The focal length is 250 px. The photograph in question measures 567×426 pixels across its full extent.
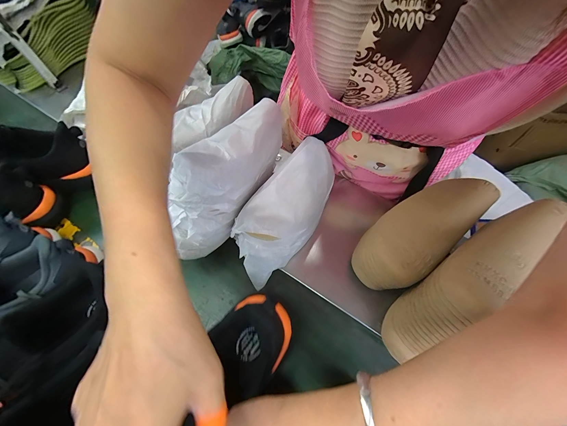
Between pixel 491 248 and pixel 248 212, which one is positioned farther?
pixel 248 212

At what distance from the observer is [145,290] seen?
0.502ft

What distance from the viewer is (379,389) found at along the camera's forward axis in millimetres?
181

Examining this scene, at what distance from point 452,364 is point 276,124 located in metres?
0.377

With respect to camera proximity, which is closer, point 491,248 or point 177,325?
point 177,325

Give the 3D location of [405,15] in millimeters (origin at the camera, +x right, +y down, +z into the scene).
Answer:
(74, -119, 149)

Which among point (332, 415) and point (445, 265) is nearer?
point (332, 415)

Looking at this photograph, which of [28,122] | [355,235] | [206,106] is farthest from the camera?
[28,122]

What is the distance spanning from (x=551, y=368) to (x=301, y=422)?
0.167 m

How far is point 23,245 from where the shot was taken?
416mm

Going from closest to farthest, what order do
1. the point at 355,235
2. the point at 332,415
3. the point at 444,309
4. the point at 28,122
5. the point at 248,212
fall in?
the point at 332,415, the point at 444,309, the point at 248,212, the point at 355,235, the point at 28,122

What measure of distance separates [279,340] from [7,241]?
464 mm

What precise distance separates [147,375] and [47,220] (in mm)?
555

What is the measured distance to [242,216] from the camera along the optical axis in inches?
14.76

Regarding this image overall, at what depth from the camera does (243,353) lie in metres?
0.334

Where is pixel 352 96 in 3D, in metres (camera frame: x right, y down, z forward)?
(0.061, -0.102, 0.215)

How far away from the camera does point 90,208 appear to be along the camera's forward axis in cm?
56.3

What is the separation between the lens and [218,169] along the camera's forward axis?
32.9cm

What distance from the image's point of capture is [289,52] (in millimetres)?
1009

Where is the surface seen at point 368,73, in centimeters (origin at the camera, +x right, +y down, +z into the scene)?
(6.5, -10.6, 18.8)

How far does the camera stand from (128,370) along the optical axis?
0.140m

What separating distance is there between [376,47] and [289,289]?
360 millimetres

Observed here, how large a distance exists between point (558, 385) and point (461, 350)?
0.046 metres
